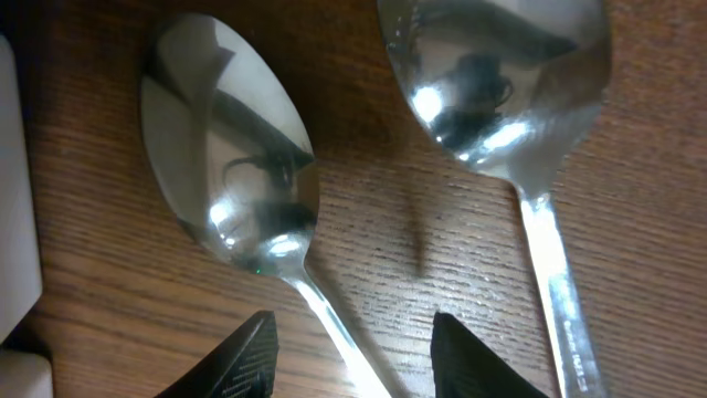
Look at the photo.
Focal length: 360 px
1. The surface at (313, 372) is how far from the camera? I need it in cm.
12.4
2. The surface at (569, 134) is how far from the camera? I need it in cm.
8.5
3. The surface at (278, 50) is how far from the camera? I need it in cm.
8.8
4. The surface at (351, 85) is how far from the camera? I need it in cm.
9.1
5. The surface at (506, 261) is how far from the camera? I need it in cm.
10.6
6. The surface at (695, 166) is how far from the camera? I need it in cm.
9.6
